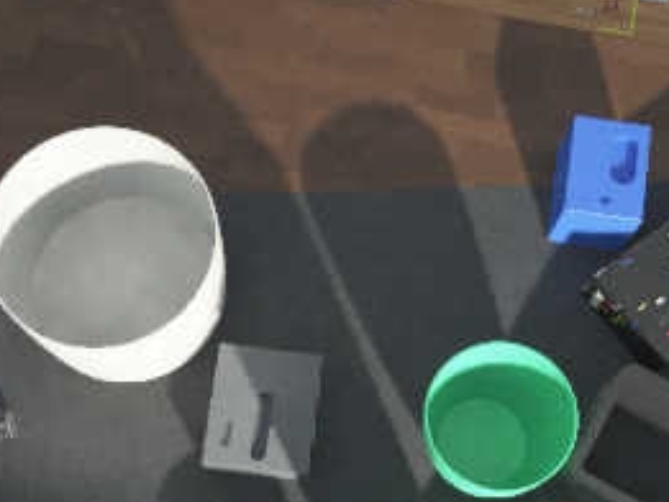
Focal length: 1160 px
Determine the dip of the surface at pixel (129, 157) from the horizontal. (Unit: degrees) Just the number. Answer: 89
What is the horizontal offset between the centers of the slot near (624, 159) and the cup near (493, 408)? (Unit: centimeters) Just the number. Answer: 20.3
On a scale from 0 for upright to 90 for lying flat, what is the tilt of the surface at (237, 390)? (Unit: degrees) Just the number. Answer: 90
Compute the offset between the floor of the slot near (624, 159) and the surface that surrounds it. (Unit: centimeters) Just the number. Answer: 0.7
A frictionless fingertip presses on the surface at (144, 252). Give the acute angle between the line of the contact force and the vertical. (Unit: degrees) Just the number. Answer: 0
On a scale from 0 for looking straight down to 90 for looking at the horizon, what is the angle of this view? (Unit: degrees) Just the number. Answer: 19
